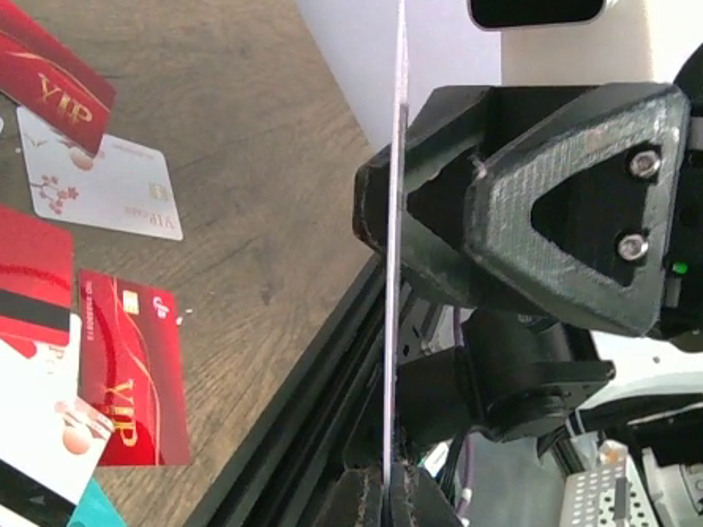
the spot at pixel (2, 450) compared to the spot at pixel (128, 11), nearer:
The spot at pixel (2, 450).
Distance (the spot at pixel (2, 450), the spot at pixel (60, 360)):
43 mm.
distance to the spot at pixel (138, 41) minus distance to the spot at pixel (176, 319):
63 mm.
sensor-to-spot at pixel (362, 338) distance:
468 mm.
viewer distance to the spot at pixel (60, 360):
247 mm.
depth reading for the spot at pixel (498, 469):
603 mm.
